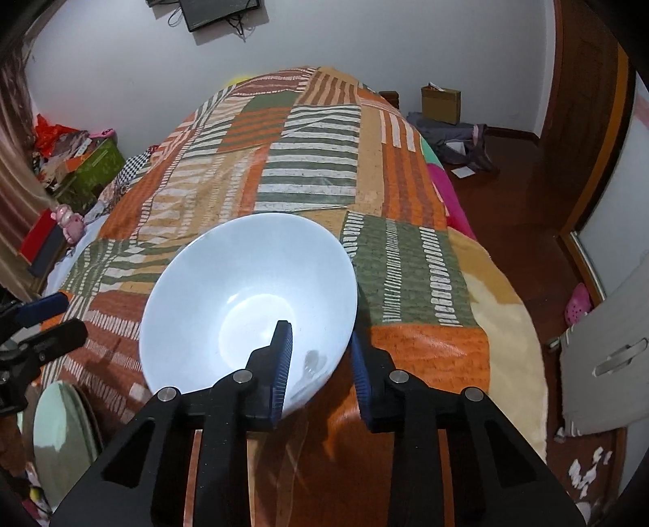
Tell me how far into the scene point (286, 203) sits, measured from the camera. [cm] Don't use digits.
Thirty centimetres
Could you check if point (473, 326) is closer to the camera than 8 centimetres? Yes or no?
No
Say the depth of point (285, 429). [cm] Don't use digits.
Twelve centimetres
